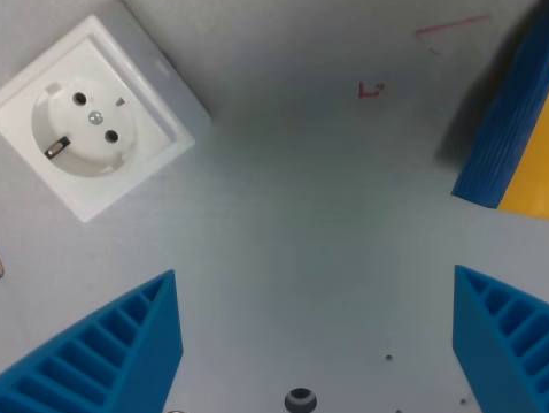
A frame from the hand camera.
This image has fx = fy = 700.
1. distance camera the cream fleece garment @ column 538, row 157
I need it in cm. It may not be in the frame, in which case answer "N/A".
N/A
2. Can you see the white wall socket? True or false?
True
3. what depth is the spot at column 291, row 360 at
I need it in cm.
37.6 centimeters
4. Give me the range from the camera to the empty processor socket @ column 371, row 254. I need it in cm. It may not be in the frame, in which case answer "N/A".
N/A
